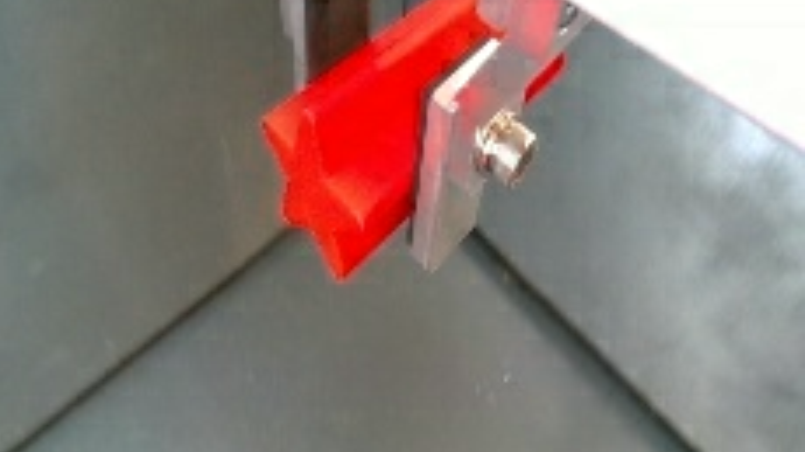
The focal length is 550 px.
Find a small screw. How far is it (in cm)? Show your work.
Position in the image: (505, 148)
Edge pixels: (479, 134), (529, 159)
Span in the image = √((529 − 479)² + (159 − 134)²) = 56 px
Actual span ≈ 1.1 cm
Depth = focal length × actual span / span in the image = 550 × 1.1 / 56 = 10.8 cm
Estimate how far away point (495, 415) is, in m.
0.28
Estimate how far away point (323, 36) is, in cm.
13.8
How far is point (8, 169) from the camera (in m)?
0.24
